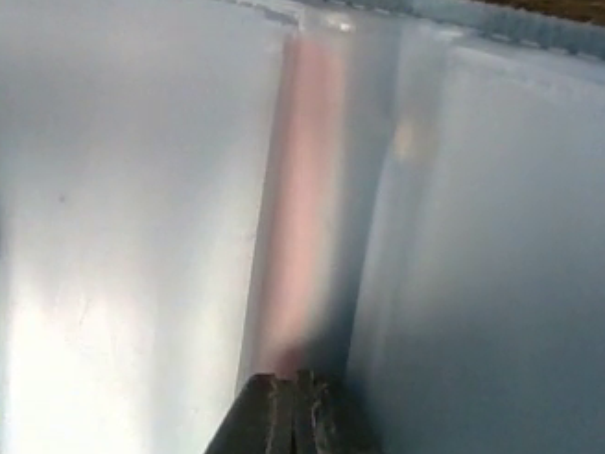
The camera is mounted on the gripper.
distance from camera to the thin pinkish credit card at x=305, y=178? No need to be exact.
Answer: 0.09m
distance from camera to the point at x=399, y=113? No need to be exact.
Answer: 0.08m
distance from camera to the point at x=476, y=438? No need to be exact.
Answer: 0.08m
